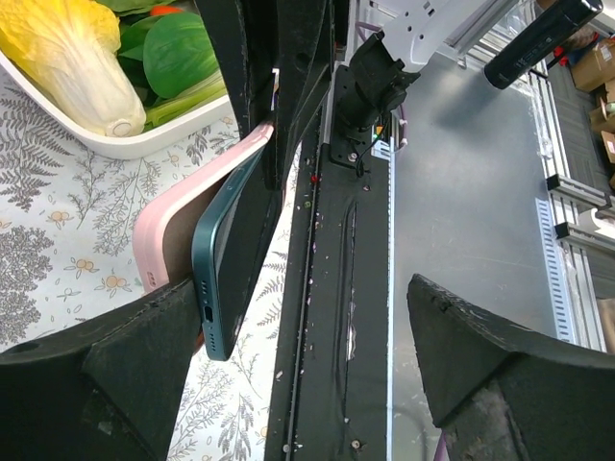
Input: What depth does the camera see the cabbage near (62, 42) at? Use cm. Reply in plain English.
Output: The cabbage near (62, 42) has a depth from the camera of 38.1 cm.
Input: Is the gripper currently to the right of the cabbage near (62, 42), so that it must move left? (Y/N)
Output: Y
Input: gripper to the pink phone case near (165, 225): go left or go right? Reply in plain English.
Output: Relative to the gripper, the pink phone case is on the left.
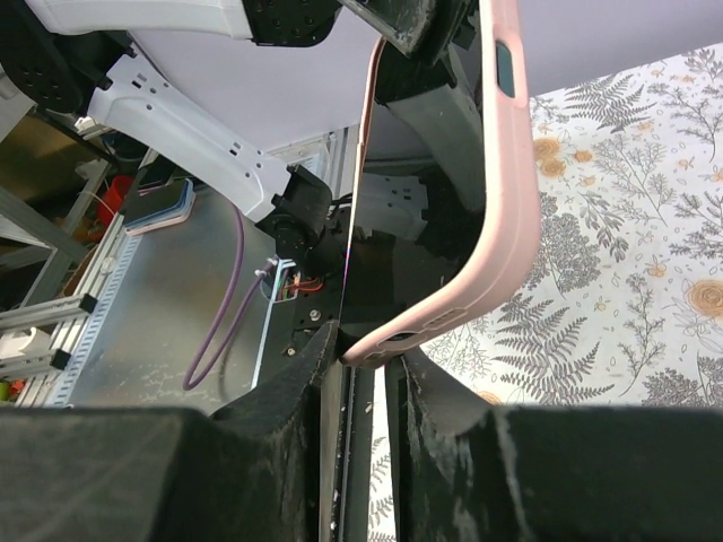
Input: What depth does the camera see the pink phone case near (498, 265) at? Use cm. Reply in plain English.
Output: The pink phone case near (498, 265) has a depth from the camera of 8.0 cm.
Input: Is the gripper currently to the right of the pink phone case near (498, 265), so that it must move left? (Y/N)
Output: N
